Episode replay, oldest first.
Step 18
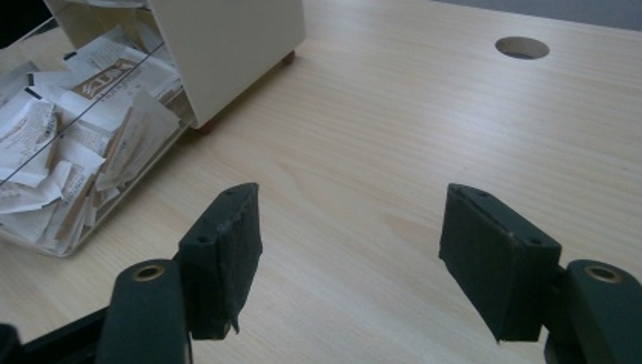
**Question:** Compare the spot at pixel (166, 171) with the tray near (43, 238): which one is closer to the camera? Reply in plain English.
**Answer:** Looking at the spot at pixel (166, 171) and the tray near (43, 238), the camera sits closer to the tray near (43, 238).

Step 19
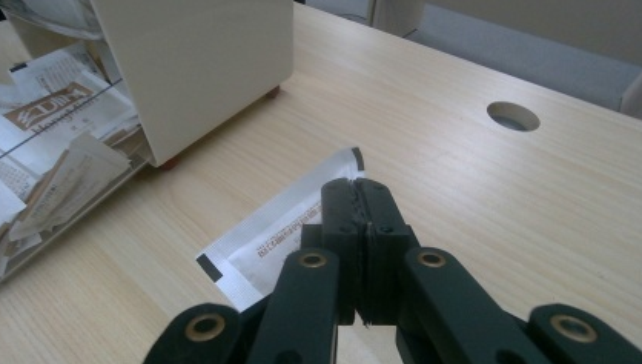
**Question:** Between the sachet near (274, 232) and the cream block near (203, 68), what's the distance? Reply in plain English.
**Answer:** The actual distance between the sachet near (274, 232) and the cream block near (203, 68) is close to 15.0 centimetres.

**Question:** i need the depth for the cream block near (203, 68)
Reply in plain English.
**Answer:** From where the picture was taken, the cream block near (203, 68) is about 22.0 centimetres away.

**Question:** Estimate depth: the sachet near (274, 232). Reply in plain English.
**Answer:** The sachet near (274, 232) lies at roughly 12.0 centimetres from the camera.

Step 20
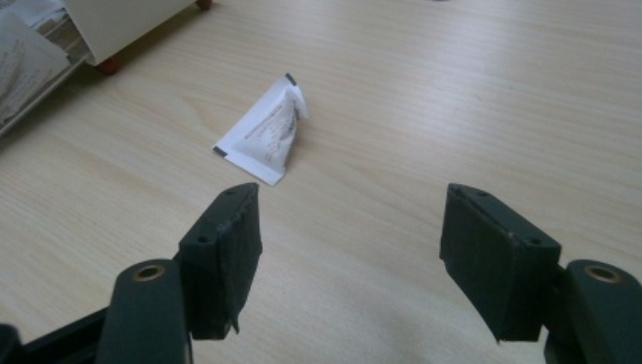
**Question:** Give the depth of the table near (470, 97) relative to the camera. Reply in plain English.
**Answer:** The camera is separated from the table near (470, 97) by 23.1 centimetres.

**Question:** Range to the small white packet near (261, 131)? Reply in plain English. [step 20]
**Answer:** The camera is separated from the small white packet near (261, 131) by 20.0 centimetres.

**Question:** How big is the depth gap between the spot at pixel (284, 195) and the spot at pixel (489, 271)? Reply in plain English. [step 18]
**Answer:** From the viewpoint, the spot at pixel (284, 195) is farther than the spot at pixel (489, 271) by approximately 14.7 centimetres.

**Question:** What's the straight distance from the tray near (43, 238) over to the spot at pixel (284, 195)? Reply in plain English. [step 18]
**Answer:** The estimated distance from the spot at pixel (284, 195) to the tray near (43, 238) is 14.1 centimetres.

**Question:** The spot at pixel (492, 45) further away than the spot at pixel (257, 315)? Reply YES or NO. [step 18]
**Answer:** YES

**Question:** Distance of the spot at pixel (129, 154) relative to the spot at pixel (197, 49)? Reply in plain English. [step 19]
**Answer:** The estimated distance from the spot at pixel (129, 154) to the spot at pixel (197, 49) is 7.8 centimetres.

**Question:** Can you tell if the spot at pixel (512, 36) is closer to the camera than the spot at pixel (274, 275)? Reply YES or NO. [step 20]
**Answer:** NO

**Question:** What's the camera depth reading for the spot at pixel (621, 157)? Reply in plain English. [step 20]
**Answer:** The picture puts the spot at pixel (621, 157) at a depth of 19.1 centimetres.

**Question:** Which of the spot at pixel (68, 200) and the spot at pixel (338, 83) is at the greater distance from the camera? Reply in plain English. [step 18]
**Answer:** Of the two, the spot at pixel (68, 200) and the spot at pixel (338, 83), the farther is the spot at pixel (338, 83).

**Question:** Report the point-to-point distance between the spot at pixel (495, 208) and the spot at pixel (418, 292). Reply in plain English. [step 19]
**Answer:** The direct distance between the spot at pixel (495, 208) and the spot at pixel (418, 292) works out to 21.1 centimetres.

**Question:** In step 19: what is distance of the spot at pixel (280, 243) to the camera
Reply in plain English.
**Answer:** The camera is separated from the spot at pixel (280, 243) by 11.7 centimetres.

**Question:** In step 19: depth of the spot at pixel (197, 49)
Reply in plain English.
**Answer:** From the look of it, the spot at pixel (197, 49) is 21.0 centimetres from the camera.

